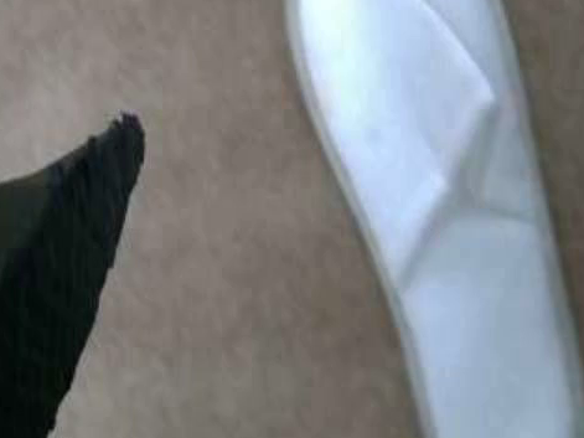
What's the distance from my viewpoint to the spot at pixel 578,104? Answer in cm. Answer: 31.9 centimeters
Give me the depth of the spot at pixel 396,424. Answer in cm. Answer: 34.4 centimeters
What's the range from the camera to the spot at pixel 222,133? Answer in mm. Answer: 364 millimeters
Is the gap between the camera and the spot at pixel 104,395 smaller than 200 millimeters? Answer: no
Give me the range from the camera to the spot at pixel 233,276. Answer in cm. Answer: 36.4 centimeters
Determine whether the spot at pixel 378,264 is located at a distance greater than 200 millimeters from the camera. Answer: yes
